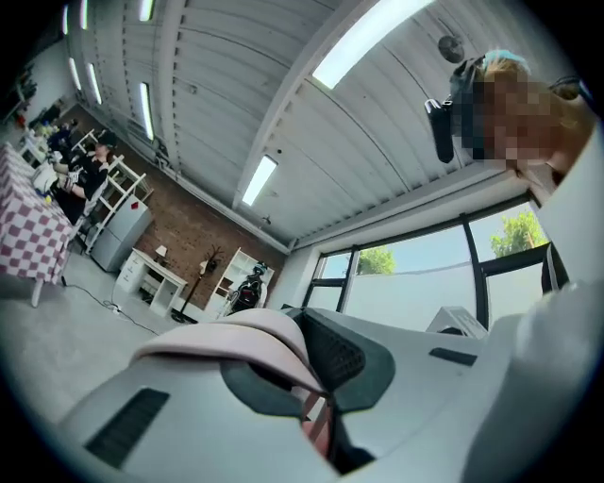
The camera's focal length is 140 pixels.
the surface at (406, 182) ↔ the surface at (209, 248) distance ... 448 centimetres
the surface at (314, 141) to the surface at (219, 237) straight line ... 337 centimetres
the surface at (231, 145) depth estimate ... 224 centimetres
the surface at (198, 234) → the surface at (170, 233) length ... 77 centimetres
